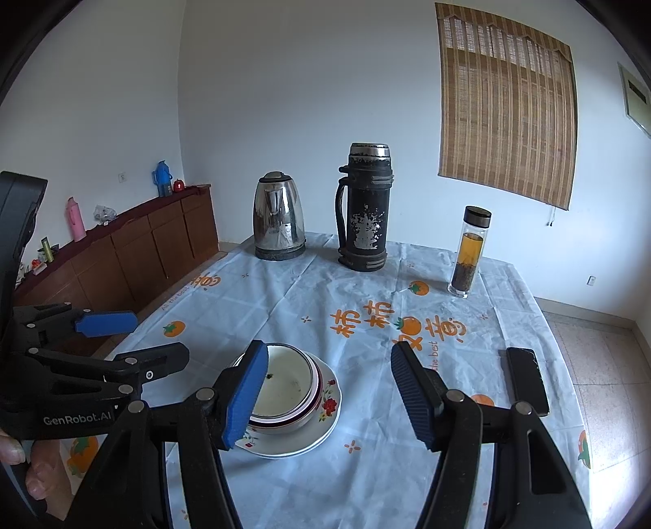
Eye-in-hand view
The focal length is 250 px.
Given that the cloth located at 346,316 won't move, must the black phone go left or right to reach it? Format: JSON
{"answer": "left"}
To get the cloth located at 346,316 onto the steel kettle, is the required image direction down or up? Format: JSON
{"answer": "up"}
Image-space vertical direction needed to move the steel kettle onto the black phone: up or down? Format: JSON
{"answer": "down"}
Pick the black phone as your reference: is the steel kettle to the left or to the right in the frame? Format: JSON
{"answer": "left"}
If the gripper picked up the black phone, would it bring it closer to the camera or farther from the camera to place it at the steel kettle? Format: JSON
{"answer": "farther"}
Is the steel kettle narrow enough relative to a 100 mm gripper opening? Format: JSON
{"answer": false}
